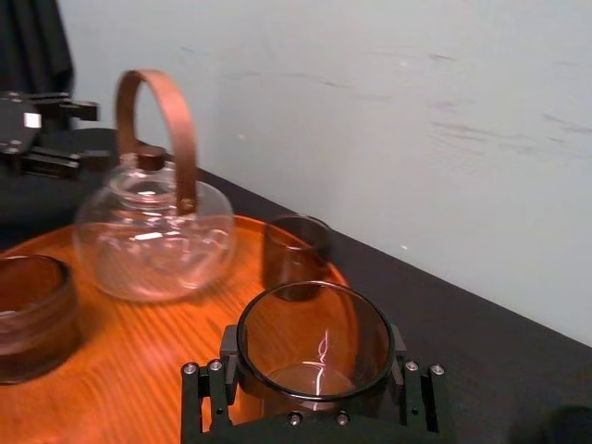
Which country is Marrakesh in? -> Morocco
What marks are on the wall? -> The wall has faint dark scuffs and scratches.
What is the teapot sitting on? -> A round wooden tray
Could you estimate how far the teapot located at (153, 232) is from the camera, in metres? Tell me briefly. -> Close to 0.294 m.
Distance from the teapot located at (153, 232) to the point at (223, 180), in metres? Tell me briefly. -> 0.320 m
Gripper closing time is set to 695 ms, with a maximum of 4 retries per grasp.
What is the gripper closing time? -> The gripper closing time is 695 ms.
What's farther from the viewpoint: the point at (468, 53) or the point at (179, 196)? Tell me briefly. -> The more distant is the point at (468, 53).
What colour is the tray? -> Orange
